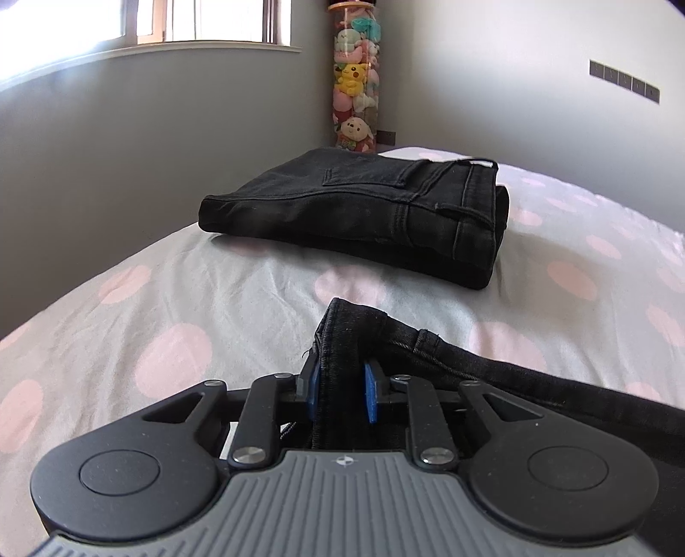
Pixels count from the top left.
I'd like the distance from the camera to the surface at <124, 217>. Roughly 0.94 m.
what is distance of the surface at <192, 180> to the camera Roughly 1.14 m.
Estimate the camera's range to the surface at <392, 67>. Roughly 1.49 m.
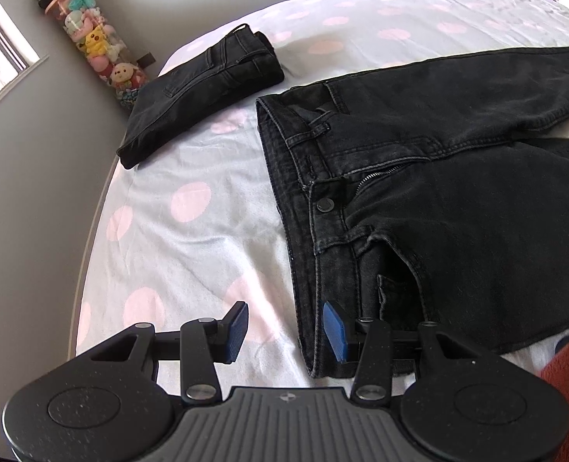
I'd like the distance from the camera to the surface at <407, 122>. Roughly 0.29 m.
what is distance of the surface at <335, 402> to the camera Roughly 0.06 m.
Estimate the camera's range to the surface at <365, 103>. Roughly 0.33 m.
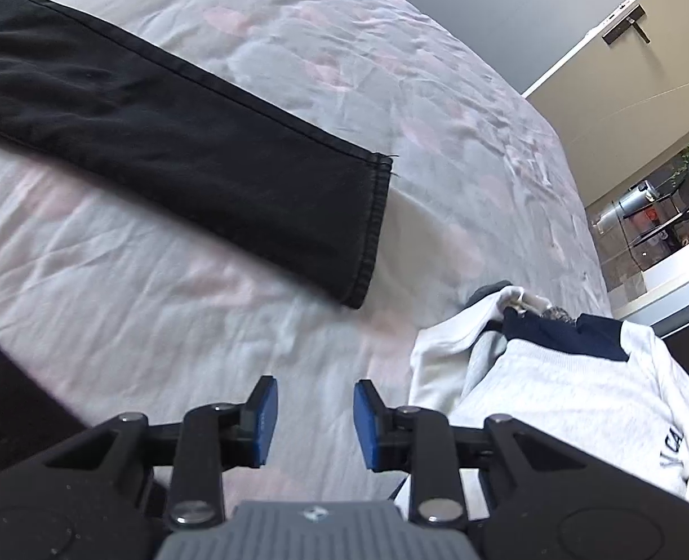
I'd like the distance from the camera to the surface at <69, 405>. Roughly 0.19 m.
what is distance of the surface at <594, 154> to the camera Roughly 1.75 m.
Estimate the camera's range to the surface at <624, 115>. Roughly 1.53 m.
